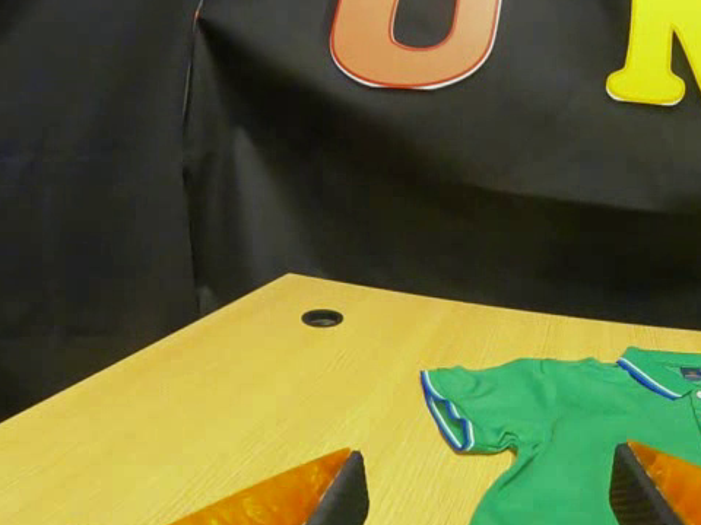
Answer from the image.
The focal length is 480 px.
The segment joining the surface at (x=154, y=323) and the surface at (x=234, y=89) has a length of 50.0 centimeters.
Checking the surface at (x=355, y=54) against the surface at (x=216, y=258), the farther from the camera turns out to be the surface at (x=216, y=258).
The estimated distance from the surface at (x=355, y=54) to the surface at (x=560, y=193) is 38.1 centimeters.
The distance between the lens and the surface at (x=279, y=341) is 52.4 centimeters.
